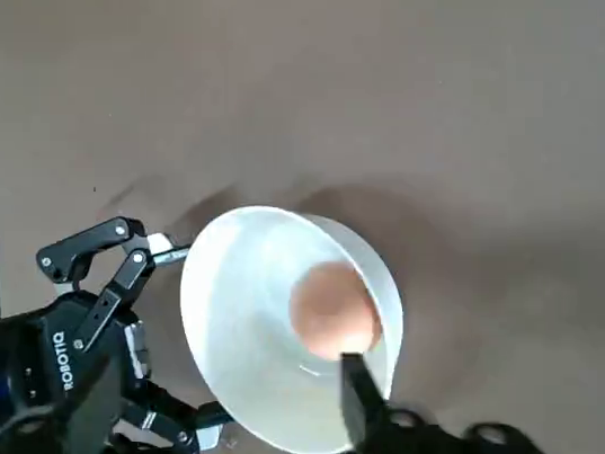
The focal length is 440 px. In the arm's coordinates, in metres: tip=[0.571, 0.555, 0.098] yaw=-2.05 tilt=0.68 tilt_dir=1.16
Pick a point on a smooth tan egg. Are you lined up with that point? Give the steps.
Smooth tan egg: pixel (334, 314)
Where the gripper would land if it went straight down: (330, 303)
Gap right in the picture: about 0.002 m
Gap up in the picture: about -0.004 m
Picture right, in the arm's axes = (cos(yaw), sin(yaw)) = (cos(-2.05), sin(-2.05)) = (-0.461, -0.887)
Picture up, in the arm's axes = (-sin(yaw), cos(yaw)) = (0.887, -0.461)
Move = gap right * picture right + gap up * picture up = 0.002 * (-0.461, -0.887) + (-0.004) * (0.887, -0.461) = (-0.004, 0.000) m
Goal = tip + move = (0.571, 0.555) + (-0.004, 0.000) = (0.567, 0.555) m
Distance to move = sqrt((-0.004)^2 + 0.000^2) = 0.004 m
Lined up (within 0.02 m)? 0.004 < 0.02, so yes
